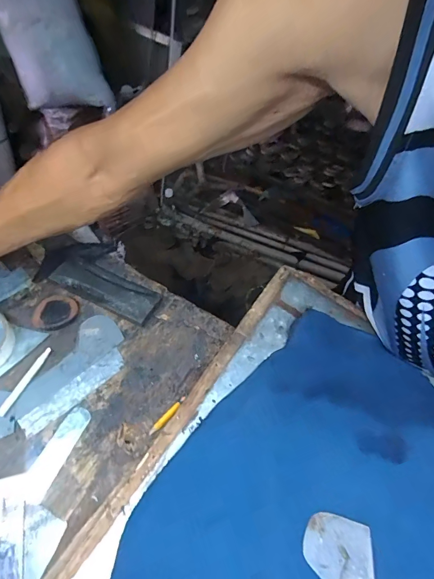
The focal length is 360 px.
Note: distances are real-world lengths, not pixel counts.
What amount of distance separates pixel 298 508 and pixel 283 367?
14.2 centimetres

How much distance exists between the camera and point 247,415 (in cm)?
39.7

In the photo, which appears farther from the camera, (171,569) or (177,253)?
(177,253)

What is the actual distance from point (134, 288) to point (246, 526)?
12.33 inches

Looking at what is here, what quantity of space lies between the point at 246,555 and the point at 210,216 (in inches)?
58.33

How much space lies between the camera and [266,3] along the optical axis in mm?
199

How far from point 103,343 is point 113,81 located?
143.2cm

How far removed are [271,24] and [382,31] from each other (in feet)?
0.200

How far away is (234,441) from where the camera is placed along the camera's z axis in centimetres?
38.4

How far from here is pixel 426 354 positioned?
1.158 feet

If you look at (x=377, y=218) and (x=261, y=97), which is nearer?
(x=261, y=97)

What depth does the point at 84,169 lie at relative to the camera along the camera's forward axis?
0.334m

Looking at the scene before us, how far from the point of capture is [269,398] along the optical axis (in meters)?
0.407

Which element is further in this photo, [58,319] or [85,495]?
[58,319]

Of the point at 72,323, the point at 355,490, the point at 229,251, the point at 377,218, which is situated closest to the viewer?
the point at 355,490

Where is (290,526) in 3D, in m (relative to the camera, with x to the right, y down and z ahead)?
(0.070, 0.229, 0.348)

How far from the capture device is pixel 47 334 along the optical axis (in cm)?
46.8

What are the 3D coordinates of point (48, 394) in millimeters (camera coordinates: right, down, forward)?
(-199, 124, 427)

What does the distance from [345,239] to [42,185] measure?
1458 mm

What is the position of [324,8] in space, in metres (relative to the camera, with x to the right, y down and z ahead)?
(0.055, -0.145, 0.186)

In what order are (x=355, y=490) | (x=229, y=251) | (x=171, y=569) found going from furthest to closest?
(x=229, y=251) > (x=355, y=490) > (x=171, y=569)

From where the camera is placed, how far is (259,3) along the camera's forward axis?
20.2 centimetres

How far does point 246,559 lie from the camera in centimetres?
33.4
